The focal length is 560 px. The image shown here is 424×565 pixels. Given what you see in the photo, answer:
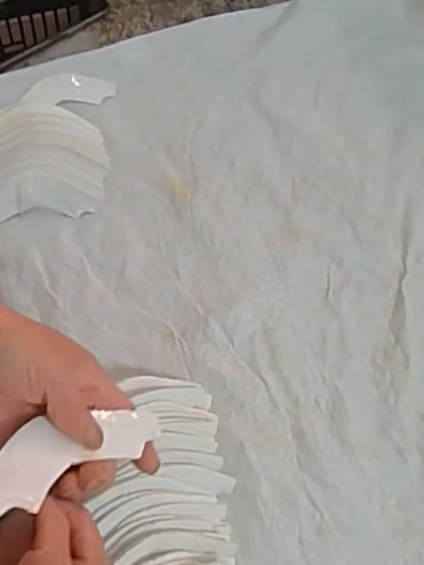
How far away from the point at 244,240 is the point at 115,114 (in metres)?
0.193

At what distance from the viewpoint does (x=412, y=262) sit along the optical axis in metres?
0.573

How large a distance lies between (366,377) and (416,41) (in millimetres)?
385

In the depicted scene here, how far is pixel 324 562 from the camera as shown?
492mm

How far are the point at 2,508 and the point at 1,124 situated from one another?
407mm

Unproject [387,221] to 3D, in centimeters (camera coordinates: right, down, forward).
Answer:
(17.4, -6.6, 58.0)

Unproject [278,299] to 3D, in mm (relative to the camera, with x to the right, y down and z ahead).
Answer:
(62, 13, 548)

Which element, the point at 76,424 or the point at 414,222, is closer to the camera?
the point at 76,424

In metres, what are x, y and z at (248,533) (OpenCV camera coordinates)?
(0.027, 0.201, 0.489)

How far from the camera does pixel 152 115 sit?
0.582 m

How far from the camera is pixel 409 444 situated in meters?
0.525

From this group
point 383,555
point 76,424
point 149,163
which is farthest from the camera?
point 149,163

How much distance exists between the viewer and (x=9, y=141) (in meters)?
0.522

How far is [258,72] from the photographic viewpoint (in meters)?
0.601

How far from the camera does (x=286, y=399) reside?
524 millimetres

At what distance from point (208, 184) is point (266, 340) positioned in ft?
0.537

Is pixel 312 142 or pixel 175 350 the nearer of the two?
pixel 175 350

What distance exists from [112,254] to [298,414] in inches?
8.79

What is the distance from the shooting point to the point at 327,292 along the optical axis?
1.830 feet

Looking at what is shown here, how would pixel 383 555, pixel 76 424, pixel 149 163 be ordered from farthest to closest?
pixel 149 163 > pixel 383 555 > pixel 76 424

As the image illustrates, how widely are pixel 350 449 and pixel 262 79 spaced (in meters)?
0.379

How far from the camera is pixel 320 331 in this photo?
0.547 m

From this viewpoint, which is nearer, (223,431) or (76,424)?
(76,424)
